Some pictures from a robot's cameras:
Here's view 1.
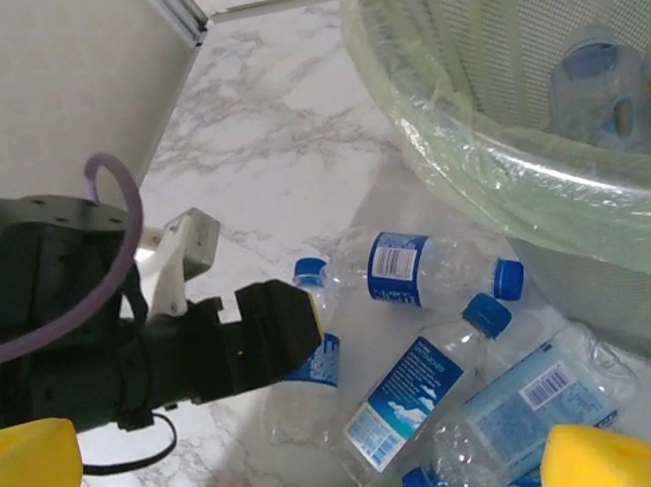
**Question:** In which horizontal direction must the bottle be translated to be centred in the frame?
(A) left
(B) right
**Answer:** (A) left

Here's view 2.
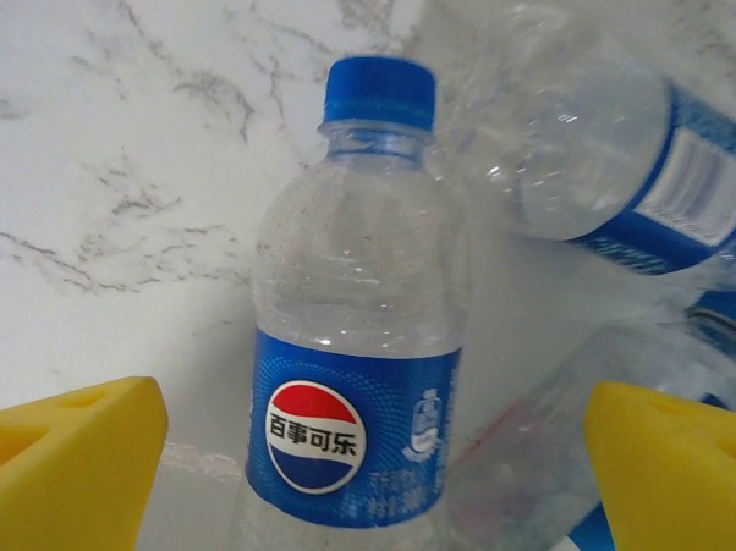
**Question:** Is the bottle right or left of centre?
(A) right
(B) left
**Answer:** (A) right

